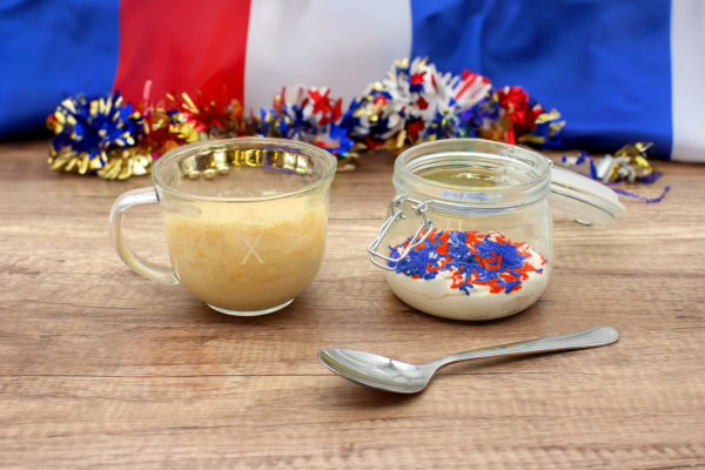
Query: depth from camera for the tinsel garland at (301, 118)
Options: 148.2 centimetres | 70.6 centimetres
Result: 70.6 centimetres
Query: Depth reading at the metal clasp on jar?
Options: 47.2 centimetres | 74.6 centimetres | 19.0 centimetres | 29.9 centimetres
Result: 47.2 centimetres
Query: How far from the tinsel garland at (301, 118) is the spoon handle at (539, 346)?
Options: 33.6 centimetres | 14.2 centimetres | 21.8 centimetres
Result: 33.6 centimetres
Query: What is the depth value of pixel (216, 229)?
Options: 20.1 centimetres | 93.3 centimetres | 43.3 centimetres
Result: 43.3 centimetres
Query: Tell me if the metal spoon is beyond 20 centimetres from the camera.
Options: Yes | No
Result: Yes
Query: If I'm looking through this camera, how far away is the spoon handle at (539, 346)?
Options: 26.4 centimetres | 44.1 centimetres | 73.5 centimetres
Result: 44.1 centimetres
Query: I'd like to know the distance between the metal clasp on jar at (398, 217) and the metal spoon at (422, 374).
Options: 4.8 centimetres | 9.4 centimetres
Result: 9.4 centimetres
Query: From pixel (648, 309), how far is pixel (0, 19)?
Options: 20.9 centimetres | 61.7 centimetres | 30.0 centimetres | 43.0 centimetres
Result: 61.7 centimetres
